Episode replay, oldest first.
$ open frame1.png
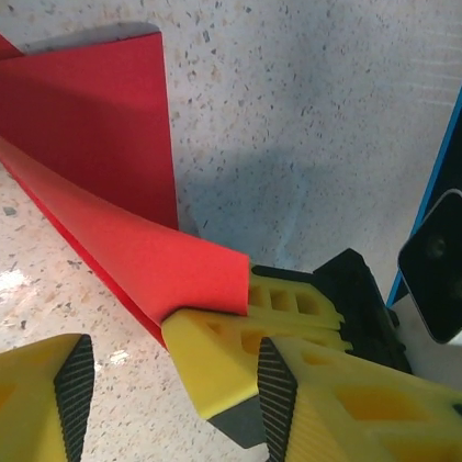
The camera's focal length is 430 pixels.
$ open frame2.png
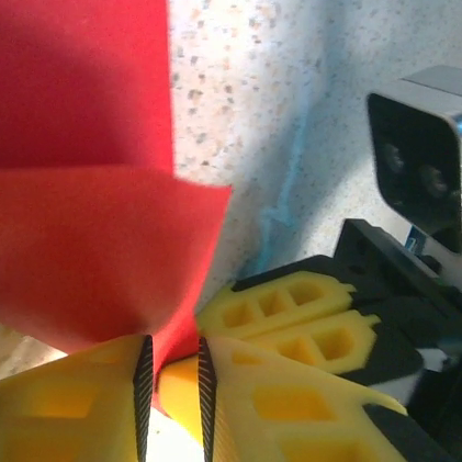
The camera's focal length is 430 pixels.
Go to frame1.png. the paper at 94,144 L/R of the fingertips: left
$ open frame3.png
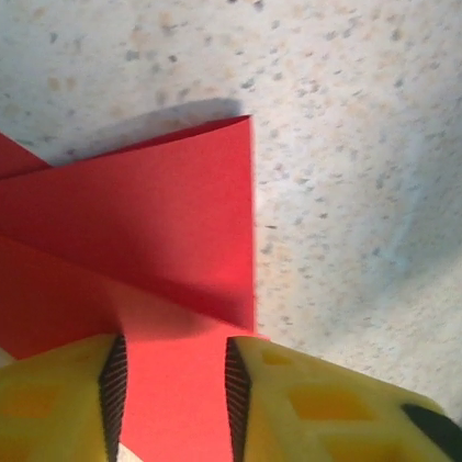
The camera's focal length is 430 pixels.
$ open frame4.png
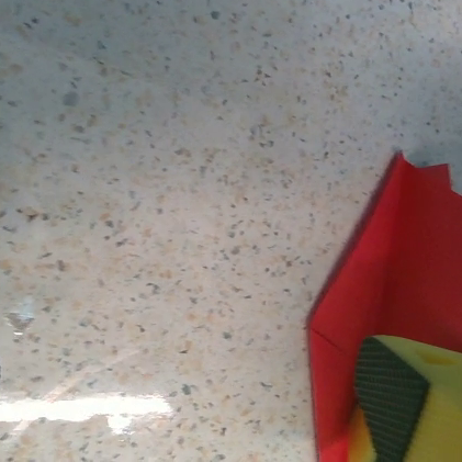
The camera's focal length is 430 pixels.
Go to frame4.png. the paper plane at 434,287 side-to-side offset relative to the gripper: right by 12 centimetres
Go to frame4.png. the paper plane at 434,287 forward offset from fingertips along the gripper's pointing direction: 9 centimetres
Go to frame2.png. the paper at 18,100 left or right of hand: left
